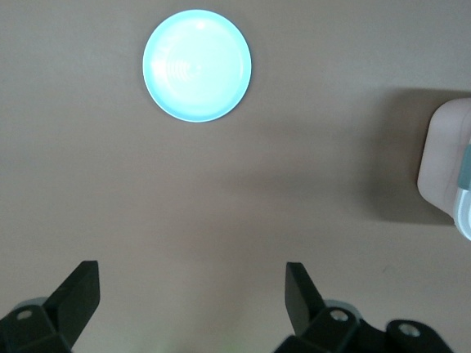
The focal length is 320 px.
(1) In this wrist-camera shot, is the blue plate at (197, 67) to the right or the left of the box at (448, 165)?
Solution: Left
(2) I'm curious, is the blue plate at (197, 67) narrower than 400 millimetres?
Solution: Yes
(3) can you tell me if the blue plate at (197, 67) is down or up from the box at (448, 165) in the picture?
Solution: Up
